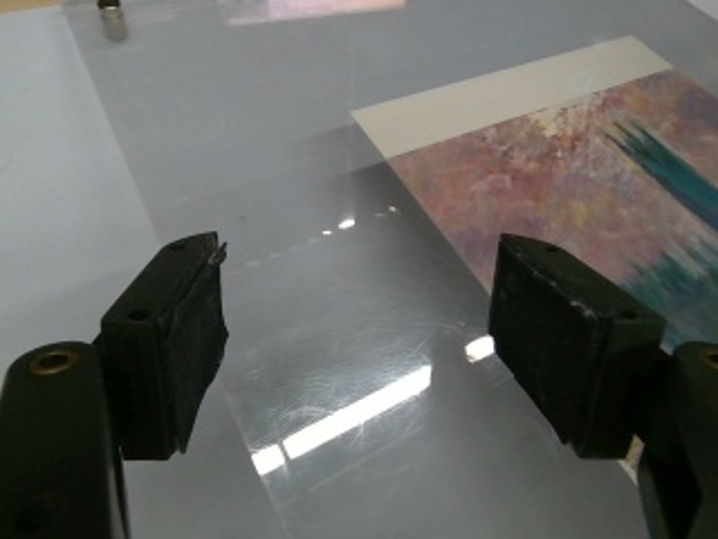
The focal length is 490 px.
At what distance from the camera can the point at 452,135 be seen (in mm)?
153

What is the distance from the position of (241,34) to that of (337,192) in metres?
0.08

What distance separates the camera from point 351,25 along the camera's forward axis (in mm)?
204

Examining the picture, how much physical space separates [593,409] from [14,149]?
0.17 metres

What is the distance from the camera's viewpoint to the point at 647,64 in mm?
192

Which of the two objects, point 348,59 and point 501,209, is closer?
point 501,209

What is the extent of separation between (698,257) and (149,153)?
0.17 m

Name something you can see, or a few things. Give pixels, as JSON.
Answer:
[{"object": "clear acrylic sheet", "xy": [321, 371]}]

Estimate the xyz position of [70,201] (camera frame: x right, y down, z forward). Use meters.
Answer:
(-0.090, -0.021, 0.145)

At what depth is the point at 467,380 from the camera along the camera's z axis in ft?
0.51

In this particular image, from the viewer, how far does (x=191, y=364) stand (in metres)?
0.08

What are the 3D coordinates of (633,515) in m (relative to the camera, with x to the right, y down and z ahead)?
(0.079, 0.071, 0.146)

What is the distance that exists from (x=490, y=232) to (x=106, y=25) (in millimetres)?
158

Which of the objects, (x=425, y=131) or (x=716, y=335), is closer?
(x=716, y=335)

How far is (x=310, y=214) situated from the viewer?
16.4cm

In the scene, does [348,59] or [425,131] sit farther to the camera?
[348,59]

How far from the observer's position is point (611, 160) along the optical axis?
157 mm

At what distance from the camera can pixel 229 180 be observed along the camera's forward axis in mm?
161
